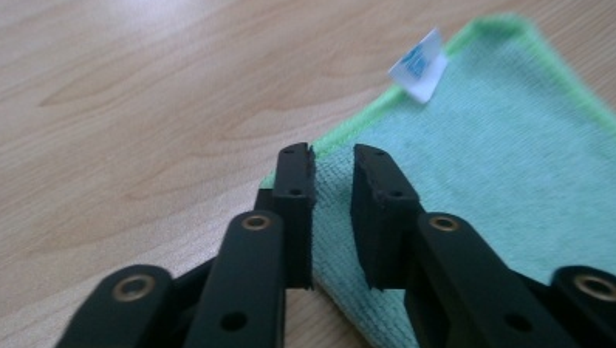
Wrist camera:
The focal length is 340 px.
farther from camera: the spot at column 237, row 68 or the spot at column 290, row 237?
The spot at column 237, row 68

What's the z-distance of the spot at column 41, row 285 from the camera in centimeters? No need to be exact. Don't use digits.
Eleven centimetres

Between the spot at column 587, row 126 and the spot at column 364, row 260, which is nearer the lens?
The spot at column 364, row 260

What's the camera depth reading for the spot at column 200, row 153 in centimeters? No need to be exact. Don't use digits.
Thirteen centimetres

